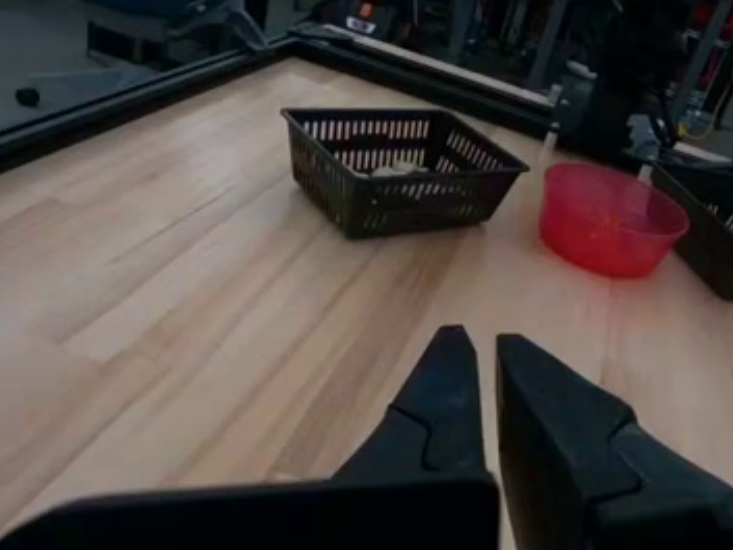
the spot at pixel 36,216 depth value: 411mm
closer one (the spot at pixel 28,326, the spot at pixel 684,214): The spot at pixel 28,326
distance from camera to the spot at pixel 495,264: 470mm
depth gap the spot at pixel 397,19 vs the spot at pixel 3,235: 2136mm
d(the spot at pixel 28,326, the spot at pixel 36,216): 100mm
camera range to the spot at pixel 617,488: 59mm
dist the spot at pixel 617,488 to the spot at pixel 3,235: 397mm
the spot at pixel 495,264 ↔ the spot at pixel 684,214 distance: 175mm
